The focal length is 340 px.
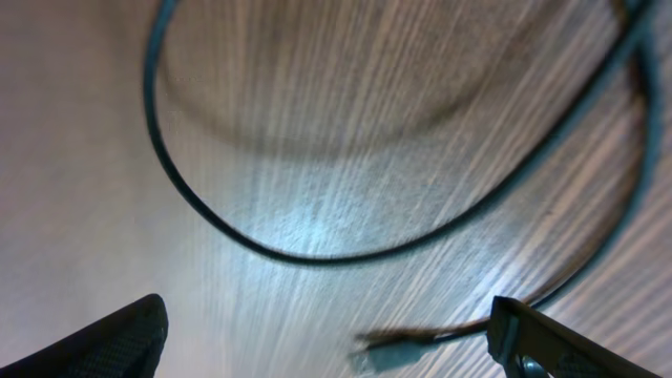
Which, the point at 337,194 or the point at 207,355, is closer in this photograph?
the point at 337,194

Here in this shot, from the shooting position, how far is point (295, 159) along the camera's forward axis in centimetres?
13.4

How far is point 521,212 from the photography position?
12.8cm

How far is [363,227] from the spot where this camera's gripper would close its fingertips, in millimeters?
56

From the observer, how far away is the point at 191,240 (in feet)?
0.56

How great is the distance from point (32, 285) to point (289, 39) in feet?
0.82

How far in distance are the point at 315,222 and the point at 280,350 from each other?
0.11 metres

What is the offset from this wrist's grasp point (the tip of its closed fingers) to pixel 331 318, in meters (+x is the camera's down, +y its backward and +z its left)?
(0.036, -0.090, 0.001)

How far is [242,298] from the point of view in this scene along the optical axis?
0.19m

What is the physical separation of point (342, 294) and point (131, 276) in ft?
0.42

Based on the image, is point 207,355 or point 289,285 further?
point 207,355

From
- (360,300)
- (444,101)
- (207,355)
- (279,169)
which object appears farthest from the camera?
(207,355)

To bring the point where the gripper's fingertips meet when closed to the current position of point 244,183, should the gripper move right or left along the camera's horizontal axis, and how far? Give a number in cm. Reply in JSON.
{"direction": "left", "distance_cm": 3.8}

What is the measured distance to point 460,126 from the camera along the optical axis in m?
0.12

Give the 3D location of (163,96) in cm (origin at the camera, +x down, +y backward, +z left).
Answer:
(-3.5, -13.0, 6.5)

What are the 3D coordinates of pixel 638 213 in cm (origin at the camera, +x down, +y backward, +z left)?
(0.9, -12.0, -10.9)

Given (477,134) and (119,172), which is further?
(119,172)

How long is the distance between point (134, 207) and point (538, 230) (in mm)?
181

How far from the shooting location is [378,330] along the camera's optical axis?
0.599ft

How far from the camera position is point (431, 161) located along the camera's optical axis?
12.4 centimetres

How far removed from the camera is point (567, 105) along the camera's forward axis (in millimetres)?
105

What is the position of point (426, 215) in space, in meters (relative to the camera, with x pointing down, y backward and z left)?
(0.011, -0.137, -0.038)

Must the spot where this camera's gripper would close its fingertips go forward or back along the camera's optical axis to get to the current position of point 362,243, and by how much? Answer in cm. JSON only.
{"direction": "forward", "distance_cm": 5.6}

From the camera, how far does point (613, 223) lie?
0.404ft

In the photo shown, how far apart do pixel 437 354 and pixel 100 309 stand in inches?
8.59

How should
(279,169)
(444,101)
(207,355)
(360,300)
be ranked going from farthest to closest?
1. (207,355)
2. (360,300)
3. (279,169)
4. (444,101)

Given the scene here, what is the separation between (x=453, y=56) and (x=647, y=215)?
0.09m
